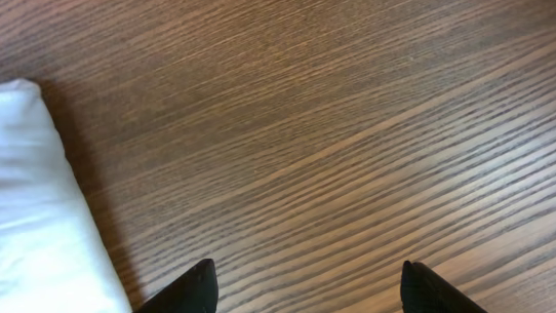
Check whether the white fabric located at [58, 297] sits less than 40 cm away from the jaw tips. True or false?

True.

